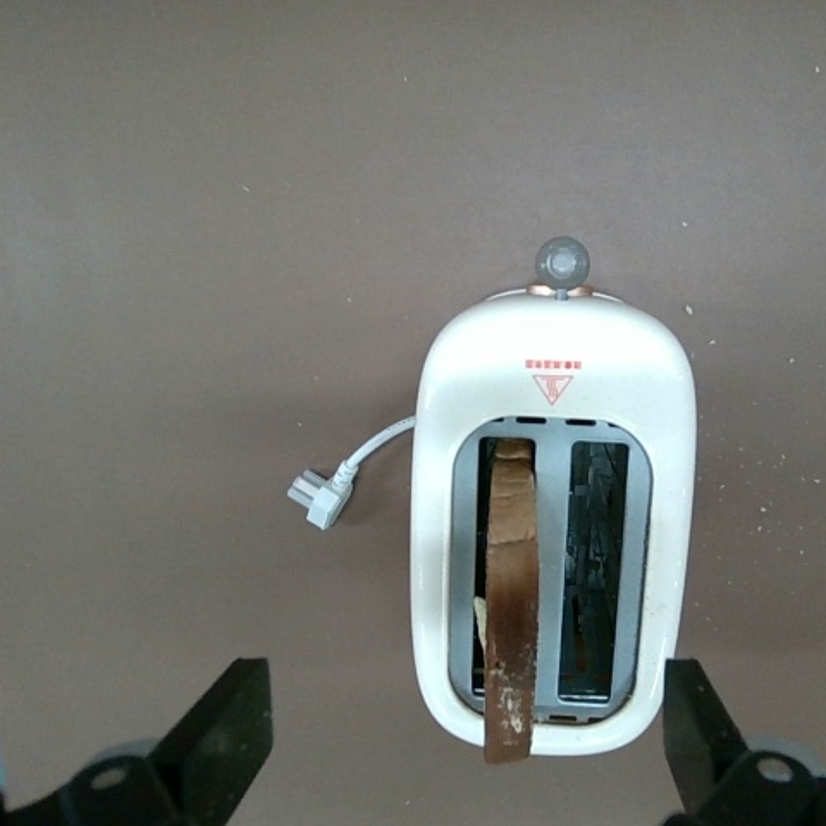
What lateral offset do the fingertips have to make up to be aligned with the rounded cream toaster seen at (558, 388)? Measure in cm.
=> right 3.0
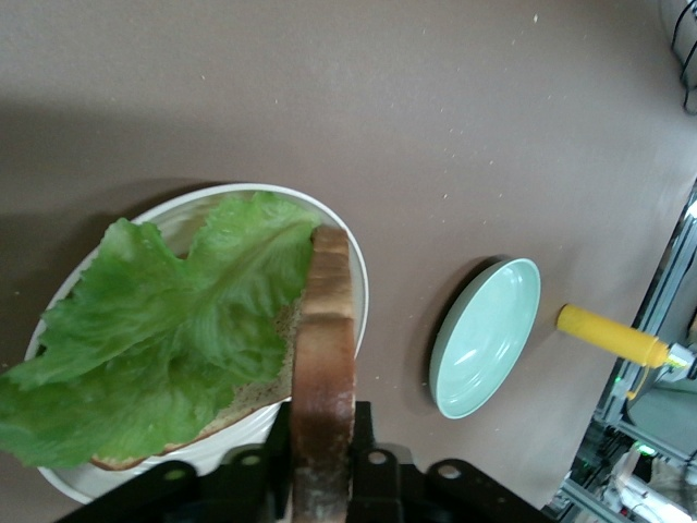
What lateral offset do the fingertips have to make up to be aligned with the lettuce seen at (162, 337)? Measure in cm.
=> left 7.8
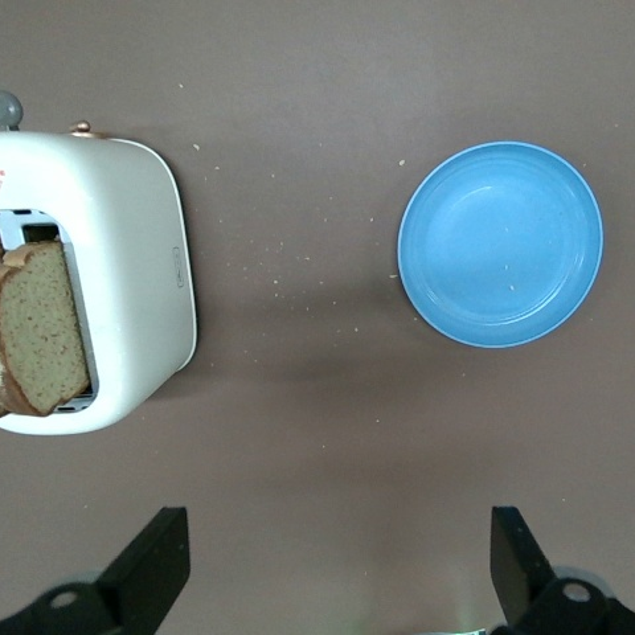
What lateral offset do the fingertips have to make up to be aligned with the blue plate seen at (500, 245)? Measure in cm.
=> right 13.5
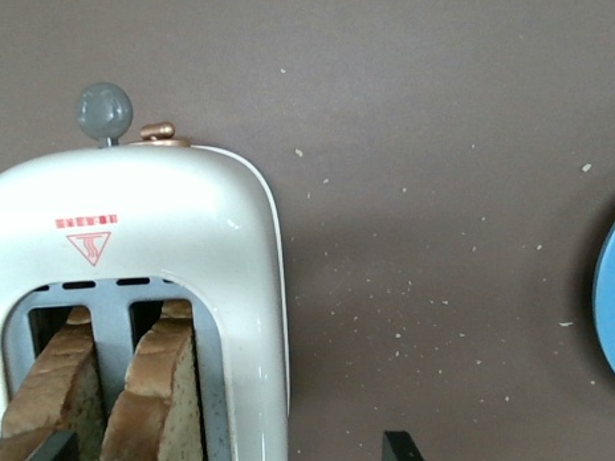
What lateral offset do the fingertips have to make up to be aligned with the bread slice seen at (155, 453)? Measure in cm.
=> left 2.2
